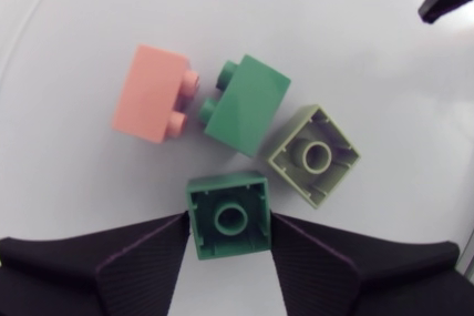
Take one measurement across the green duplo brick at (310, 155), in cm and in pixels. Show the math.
True span ≈ 3.2 cm
Endpoints: (286, 180), (338, 128)
Apparent span = √((338 - 286)² + (180 - 128)²) = 74 px
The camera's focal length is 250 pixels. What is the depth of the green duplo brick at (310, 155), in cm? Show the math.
Depth = focal length · true span / apparent span = 250 · 3.2 / 74 = 10.8 cm
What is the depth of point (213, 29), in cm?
10.8
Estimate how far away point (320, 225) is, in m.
0.076
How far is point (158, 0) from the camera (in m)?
0.104
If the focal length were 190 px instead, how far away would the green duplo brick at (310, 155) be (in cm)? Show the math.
Depth = focal length · true span / apparent span = 190 · 3.2 / 74 = 8.2 cm
